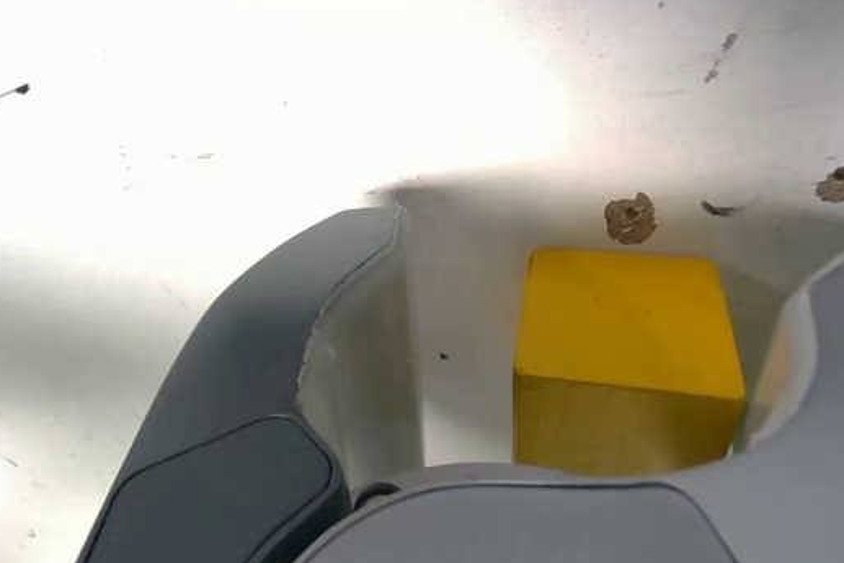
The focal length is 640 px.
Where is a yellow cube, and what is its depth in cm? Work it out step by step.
Position in the image: (629, 381)
Edges: (516, 358), (740, 371)
Size in the image = √((740 − 516)² + (371 − 358)²) = 224 px
Actual size ≈ 3.8 cm
Depth = focal length × actual size / size in the image = 640 × 3.8 / 224 = 10.9 cm
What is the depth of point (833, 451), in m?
0.061
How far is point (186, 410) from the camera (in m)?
0.078
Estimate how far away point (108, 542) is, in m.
0.065
